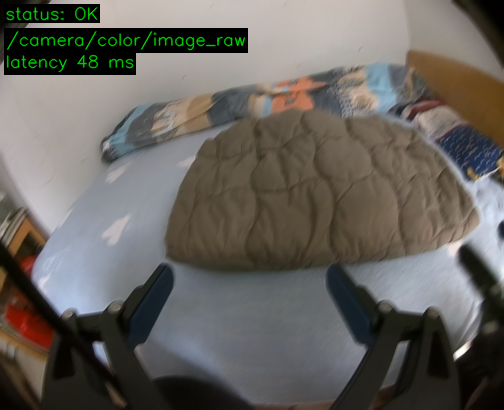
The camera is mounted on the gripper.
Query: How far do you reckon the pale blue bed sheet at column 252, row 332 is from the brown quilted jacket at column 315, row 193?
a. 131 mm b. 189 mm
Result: b.
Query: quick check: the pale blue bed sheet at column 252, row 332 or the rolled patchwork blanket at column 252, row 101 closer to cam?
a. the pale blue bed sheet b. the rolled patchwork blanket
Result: a.
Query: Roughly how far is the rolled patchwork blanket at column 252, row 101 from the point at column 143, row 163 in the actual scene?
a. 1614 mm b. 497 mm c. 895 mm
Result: b.
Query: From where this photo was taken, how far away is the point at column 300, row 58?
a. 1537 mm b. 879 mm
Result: b.
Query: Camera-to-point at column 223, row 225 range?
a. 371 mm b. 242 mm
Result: b.
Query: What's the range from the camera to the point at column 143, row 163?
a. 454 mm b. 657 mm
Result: b.
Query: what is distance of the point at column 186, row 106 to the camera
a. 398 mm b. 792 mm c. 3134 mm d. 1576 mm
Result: b.
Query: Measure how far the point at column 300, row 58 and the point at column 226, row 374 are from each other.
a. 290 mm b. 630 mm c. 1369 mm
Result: c.
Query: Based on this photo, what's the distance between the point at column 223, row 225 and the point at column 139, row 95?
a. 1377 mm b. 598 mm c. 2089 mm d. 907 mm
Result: a.
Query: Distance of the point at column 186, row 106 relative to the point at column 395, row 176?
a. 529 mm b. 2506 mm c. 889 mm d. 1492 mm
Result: c.
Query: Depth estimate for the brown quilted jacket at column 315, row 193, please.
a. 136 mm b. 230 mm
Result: b.
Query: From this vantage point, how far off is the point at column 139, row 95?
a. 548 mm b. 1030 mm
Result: b.
